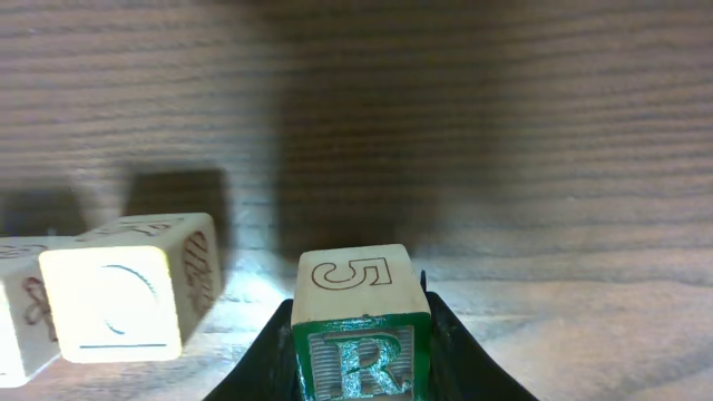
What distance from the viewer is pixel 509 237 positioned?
112 mm

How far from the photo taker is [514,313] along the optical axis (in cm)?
11.8

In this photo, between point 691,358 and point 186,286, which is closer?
point 186,286

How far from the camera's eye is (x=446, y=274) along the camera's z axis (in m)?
0.115

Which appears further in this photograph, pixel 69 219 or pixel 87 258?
pixel 69 219

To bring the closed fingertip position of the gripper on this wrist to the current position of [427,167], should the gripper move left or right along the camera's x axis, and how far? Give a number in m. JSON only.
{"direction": "right", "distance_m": 0.022}

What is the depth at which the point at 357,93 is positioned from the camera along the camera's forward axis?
0.340 ft

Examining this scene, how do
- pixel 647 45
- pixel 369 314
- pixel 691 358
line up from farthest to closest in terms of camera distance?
pixel 691 358 → pixel 647 45 → pixel 369 314

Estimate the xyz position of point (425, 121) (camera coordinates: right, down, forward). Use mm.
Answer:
(21, -22, 105)

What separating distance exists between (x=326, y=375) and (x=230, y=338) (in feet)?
0.174

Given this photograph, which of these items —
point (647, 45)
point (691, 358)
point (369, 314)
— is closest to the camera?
point (369, 314)

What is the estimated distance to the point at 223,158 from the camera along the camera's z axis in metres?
0.108

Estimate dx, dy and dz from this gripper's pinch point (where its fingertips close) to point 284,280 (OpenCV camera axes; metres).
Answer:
(-0.022, -0.009, 0.021)

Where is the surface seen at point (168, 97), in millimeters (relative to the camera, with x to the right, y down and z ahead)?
(-53, -29, 104)

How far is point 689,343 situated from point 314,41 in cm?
15.4

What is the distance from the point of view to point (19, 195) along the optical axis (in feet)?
0.362

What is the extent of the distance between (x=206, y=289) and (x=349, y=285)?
1.69 inches

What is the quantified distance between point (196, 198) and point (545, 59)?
4.32 inches

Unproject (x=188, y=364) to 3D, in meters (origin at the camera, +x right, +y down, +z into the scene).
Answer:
(-0.056, 0.057, 0.122)

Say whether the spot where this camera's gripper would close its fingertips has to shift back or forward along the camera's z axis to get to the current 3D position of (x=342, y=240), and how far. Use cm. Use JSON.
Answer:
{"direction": "forward", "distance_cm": 1.8}

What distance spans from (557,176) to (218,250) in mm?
106

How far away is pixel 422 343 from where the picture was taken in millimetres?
80

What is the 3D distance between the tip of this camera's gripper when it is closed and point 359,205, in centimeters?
3.6

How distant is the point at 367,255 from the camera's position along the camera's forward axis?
0.337 feet

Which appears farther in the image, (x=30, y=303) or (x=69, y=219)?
(x=69, y=219)

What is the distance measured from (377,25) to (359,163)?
0.127ft

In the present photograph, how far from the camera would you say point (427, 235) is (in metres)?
0.112
